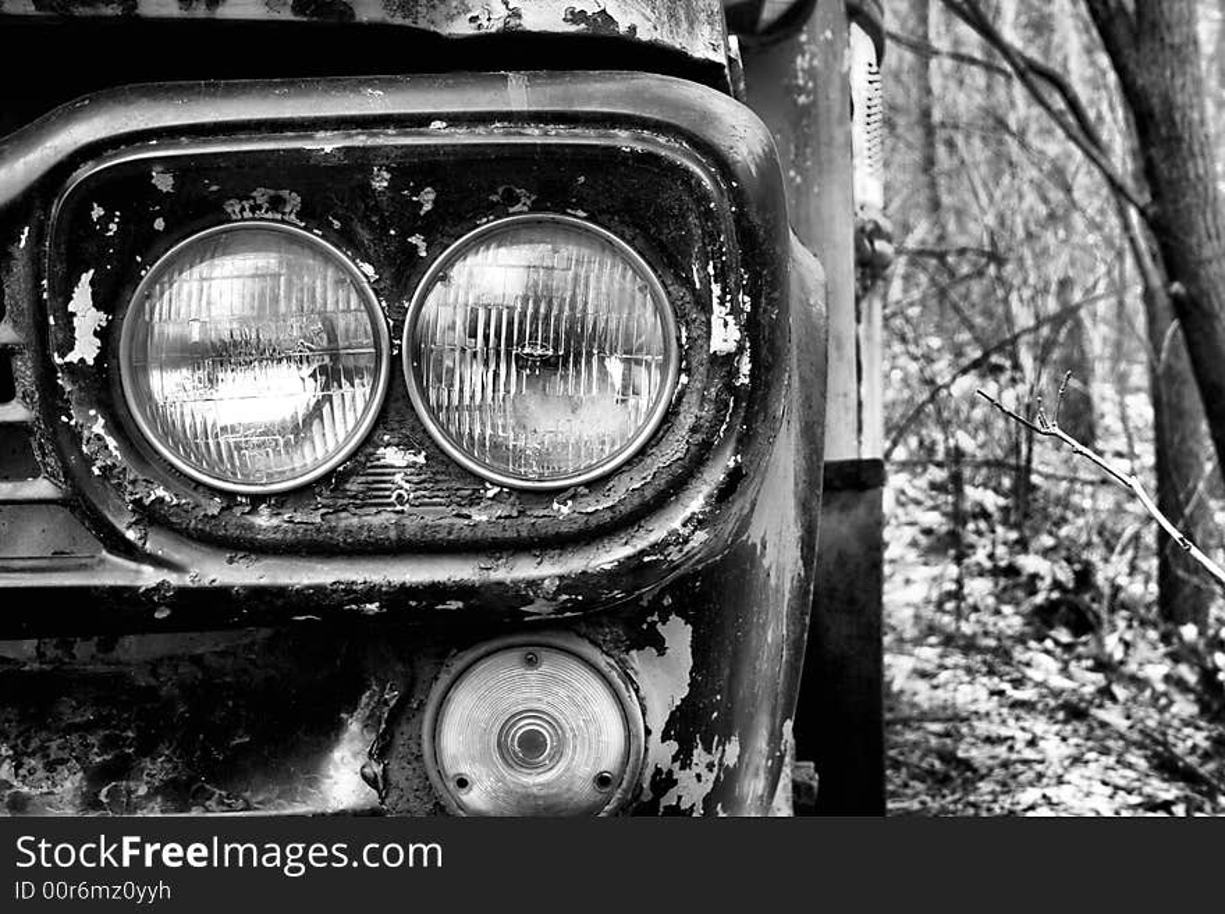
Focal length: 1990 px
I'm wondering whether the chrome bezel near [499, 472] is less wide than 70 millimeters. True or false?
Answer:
False
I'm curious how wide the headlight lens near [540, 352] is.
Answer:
About 146 millimeters
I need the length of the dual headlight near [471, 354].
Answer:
About 299 millimeters
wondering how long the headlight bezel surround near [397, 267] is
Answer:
About 373 millimeters
